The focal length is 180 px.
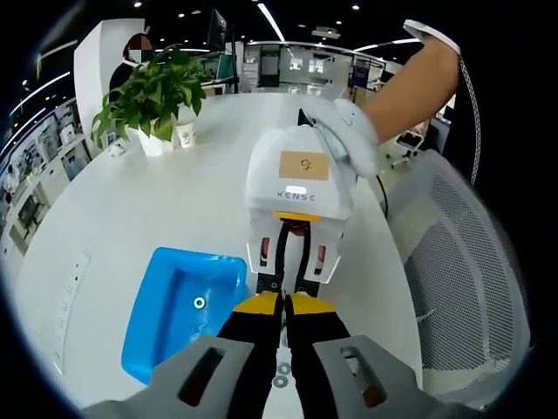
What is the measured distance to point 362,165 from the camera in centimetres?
9.8

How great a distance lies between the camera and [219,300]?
0.20 m

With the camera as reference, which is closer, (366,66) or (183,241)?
(183,241)

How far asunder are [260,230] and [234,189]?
219 mm

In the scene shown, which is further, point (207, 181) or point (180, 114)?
point (180, 114)

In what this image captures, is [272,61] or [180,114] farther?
[272,61]

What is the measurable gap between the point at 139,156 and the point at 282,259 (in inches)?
25.38

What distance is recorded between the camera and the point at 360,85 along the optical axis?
4.21 meters

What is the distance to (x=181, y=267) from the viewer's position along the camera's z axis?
8.30 inches

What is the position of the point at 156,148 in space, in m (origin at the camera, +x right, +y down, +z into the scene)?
(-0.400, -0.196, 0.462)

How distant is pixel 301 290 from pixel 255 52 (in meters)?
5.94

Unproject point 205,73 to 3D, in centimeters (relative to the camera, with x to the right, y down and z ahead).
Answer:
(-22.9, -40.5, 39.9)

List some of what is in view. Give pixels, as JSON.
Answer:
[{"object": "mesh chair", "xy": [462, 279]}]

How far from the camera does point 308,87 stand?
179.44 inches

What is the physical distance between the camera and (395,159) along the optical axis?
7.025ft

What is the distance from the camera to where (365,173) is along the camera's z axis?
102 millimetres

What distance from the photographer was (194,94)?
0.39m

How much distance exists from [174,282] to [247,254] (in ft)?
0.37
